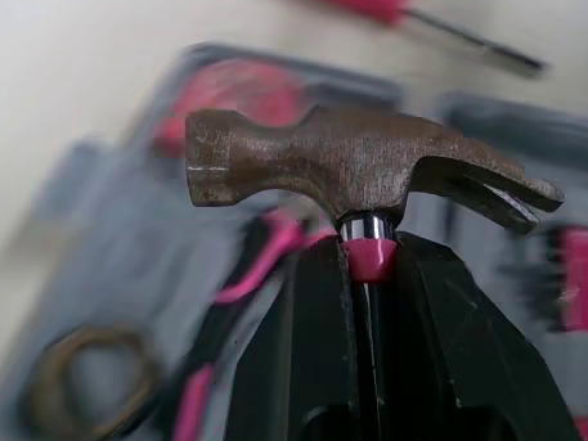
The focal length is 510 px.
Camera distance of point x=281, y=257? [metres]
0.203 m
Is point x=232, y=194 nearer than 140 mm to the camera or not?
yes
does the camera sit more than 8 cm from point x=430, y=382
no
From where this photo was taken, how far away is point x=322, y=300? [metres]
0.072 m
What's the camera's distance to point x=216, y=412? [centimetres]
17.7 cm
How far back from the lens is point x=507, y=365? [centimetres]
6.1 cm
